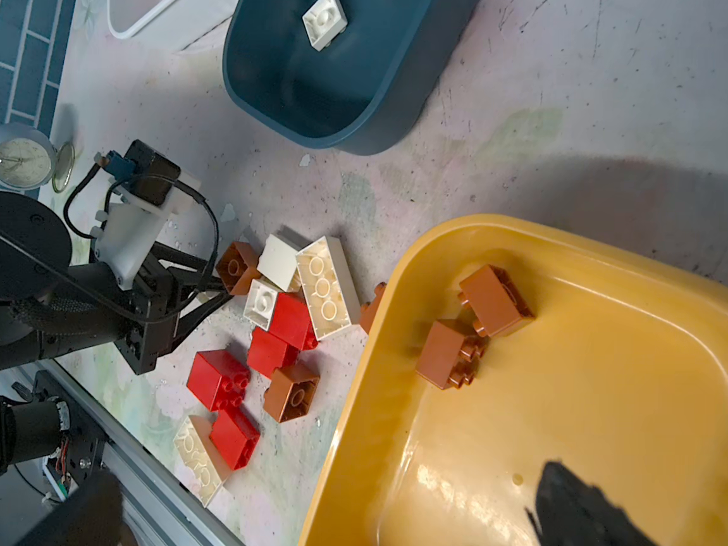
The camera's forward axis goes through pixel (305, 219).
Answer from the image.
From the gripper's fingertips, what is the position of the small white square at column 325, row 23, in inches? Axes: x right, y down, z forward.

(0.2, -8.5, 9.7)

